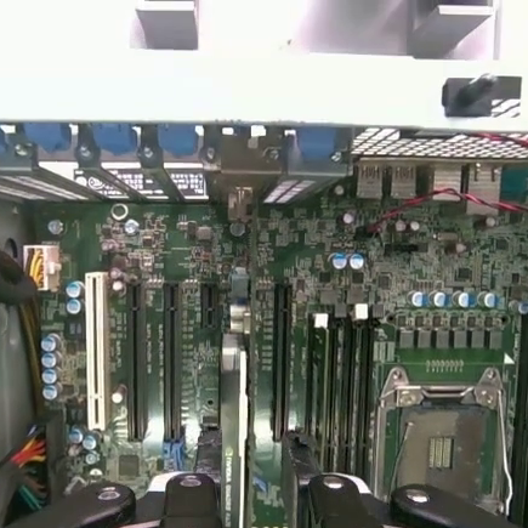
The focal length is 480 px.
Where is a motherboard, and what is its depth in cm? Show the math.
Position in the image: (370, 333)
Opposite edges: (45, 401), (521, 354)
Size in pixels = √((521 − 45)² + (401 − 354)²) = 478 px
True size ≈ 27.5 cm
Distance from the camera = focal length × true size / size in pixels = 480 × 27.5 / 478 = 27.6 cm
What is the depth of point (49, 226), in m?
0.26
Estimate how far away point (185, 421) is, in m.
0.27
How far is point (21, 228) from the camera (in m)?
0.26
